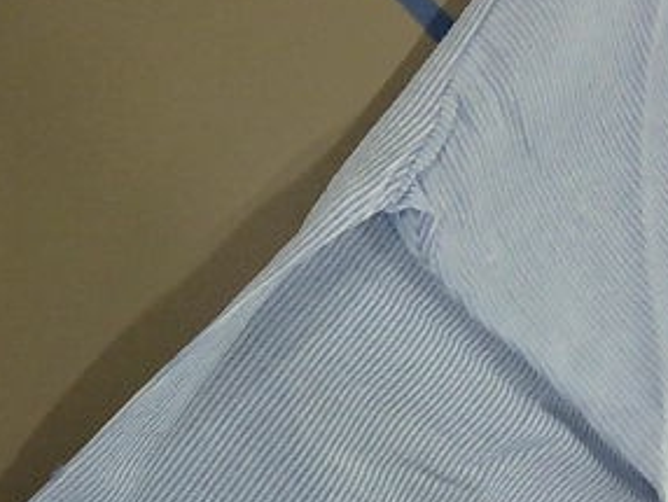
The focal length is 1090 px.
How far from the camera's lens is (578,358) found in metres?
0.374

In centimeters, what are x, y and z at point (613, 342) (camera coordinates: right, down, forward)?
(9.6, 3.2, 38.0)

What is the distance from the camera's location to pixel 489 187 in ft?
1.189

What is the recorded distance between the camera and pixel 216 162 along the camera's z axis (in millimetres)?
328

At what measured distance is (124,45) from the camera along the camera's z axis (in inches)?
12.49

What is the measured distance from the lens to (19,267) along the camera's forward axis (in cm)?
30.2

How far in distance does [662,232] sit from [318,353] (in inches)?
5.39

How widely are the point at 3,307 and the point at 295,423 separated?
9.5cm

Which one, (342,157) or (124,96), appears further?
(342,157)

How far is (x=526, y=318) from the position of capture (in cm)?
36.5

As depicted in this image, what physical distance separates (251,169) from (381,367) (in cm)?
7.5

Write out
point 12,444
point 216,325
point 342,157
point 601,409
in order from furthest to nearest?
point 601,409 → point 342,157 → point 216,325 → point 12,444

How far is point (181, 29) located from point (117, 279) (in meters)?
0.077

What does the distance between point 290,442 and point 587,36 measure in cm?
17.3

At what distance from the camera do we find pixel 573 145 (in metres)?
0.375

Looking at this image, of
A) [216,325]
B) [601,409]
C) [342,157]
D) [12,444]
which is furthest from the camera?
[601,409]

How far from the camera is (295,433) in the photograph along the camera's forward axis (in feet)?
1.092

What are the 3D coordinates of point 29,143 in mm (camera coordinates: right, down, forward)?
(-86, -30, 304)

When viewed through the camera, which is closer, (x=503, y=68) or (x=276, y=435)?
(x=276, y=435)

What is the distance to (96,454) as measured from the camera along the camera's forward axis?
1.003ft

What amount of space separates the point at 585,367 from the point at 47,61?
0.203 metres

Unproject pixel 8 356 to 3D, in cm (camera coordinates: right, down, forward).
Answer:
(-9.1, 2.9, 29.9)

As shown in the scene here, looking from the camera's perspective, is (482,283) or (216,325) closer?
(216,325)
